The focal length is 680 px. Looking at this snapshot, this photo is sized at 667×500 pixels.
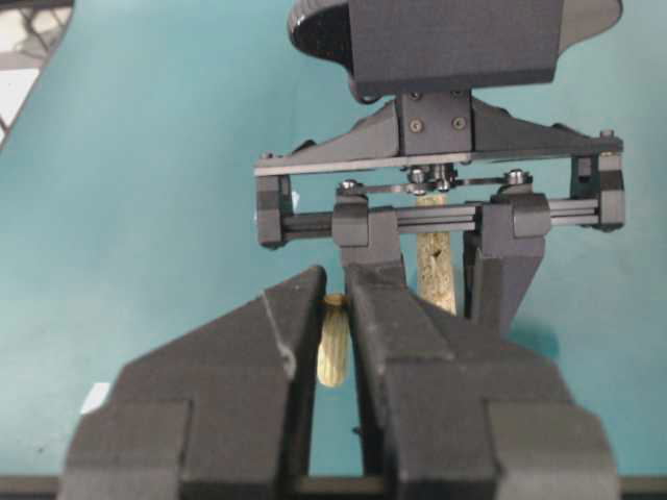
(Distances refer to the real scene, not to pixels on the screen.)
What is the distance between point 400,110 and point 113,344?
21.0 centimetres

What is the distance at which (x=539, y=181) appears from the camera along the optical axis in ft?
1.304

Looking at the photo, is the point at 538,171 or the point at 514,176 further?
the point at 538,171

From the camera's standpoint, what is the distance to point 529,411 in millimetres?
81

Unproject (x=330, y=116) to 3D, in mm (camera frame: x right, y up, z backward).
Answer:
(1, 98, -464)

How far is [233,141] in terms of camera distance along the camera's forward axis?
0.463 m

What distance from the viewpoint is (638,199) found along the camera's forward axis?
0.378m

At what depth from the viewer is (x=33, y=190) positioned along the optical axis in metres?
0.459

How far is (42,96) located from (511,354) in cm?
51.4

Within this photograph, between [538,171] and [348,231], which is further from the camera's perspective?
[538,171]

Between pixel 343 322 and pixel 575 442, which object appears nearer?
pixel 575 442

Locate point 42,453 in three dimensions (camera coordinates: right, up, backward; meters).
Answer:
(-0.139, -0.094, -0.328)

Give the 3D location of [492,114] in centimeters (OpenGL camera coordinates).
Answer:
(6.1, 5.4, -25.2)

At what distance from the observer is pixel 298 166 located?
0.885ft

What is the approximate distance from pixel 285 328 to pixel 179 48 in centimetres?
48.1

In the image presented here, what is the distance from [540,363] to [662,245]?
0.980 feet

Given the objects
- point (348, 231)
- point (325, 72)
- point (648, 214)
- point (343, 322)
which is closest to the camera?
point (343, 322)

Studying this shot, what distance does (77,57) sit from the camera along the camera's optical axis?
21.80 inches

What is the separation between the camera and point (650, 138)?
40.9 centimetres

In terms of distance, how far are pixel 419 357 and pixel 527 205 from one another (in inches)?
6.79

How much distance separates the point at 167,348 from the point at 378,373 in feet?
0.105

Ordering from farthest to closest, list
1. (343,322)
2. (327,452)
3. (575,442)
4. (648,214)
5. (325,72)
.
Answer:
(325,72)
(648,214)
(327,452)
(343,322)
(575,442)

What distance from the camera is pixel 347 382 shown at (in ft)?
1.073
